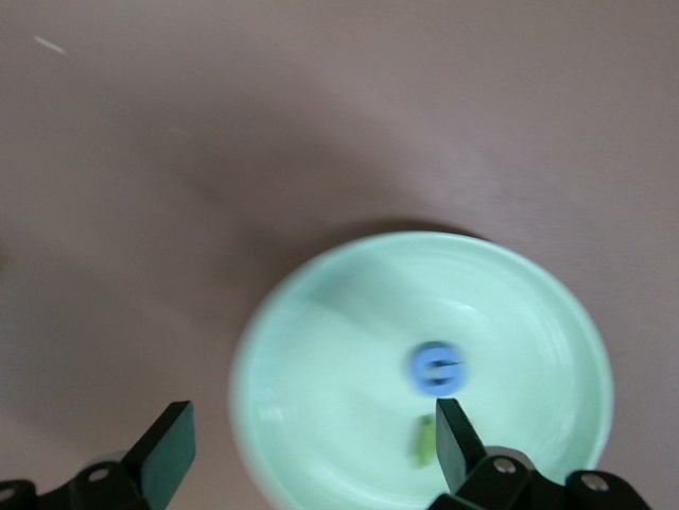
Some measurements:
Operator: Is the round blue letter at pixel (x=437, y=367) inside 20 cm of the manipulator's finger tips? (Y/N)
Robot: Y.
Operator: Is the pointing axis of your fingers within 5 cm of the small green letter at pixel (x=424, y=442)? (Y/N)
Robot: N.
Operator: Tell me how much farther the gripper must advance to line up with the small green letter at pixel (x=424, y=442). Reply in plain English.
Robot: Looking down the gripper's axis, the fingertips are behind the small green letter at pixel (x=424, y=442) by 0.068 m.
